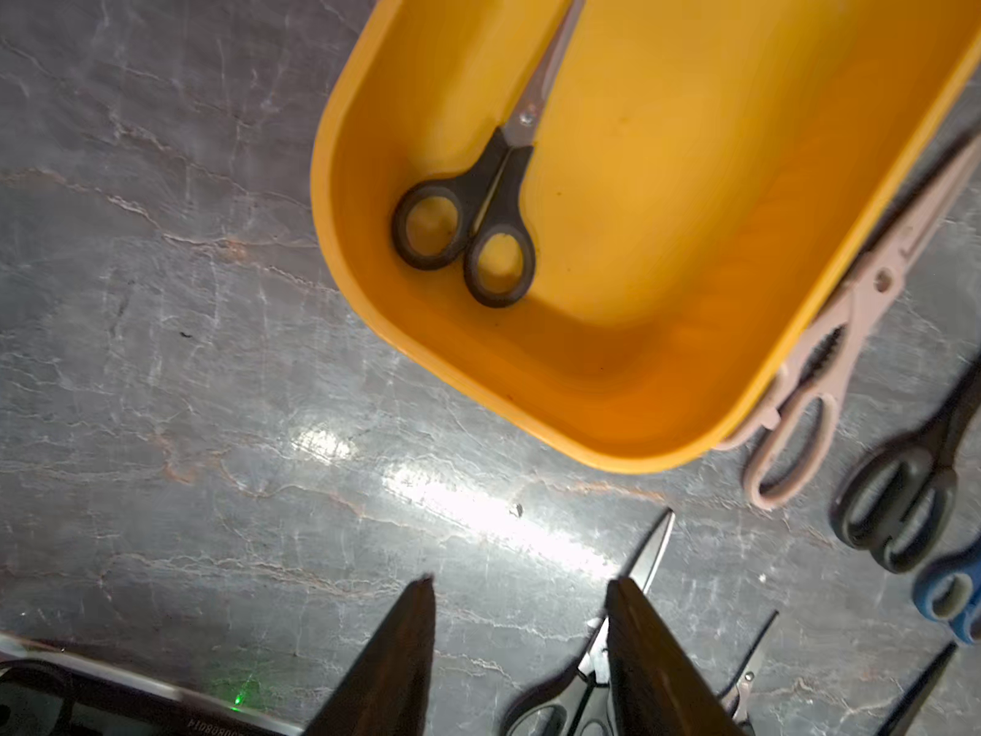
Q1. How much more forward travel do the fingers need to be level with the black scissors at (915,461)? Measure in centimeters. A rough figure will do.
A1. 12 centimeters

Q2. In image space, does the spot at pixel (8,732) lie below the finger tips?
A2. yes

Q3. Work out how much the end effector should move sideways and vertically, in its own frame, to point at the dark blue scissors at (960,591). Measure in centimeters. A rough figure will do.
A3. 27 centimeters to the right, then 14 centimeters down

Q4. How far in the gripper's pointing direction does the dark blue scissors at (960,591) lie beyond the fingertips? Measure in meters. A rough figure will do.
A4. 0.10 meters

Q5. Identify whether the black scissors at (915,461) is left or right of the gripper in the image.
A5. right

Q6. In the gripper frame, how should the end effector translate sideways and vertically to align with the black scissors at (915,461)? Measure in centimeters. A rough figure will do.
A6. 22 centimeters to the right, then 6 centimeters down

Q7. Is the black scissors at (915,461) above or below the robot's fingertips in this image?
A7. above

